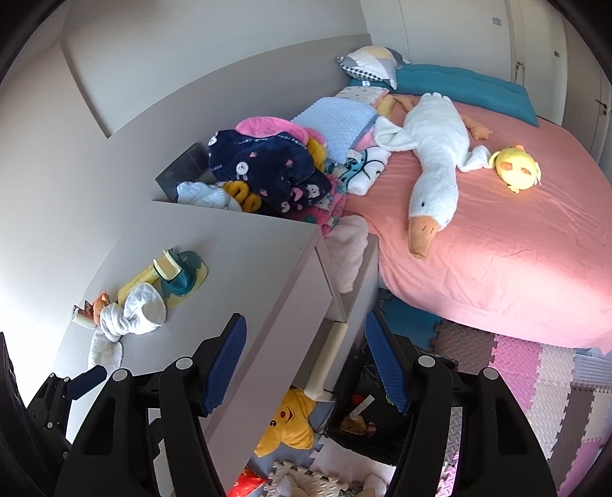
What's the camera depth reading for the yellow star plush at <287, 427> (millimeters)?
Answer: around 685 millimetres
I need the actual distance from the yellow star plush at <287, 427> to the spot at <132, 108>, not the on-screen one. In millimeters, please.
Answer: around 1103 millimetres
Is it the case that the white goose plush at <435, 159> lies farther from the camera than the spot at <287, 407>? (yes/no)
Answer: no
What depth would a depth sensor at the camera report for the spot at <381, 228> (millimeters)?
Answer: around 647 millimetres
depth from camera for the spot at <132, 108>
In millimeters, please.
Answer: around 372 millimetres
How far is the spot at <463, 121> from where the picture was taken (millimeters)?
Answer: around 826 millimetres
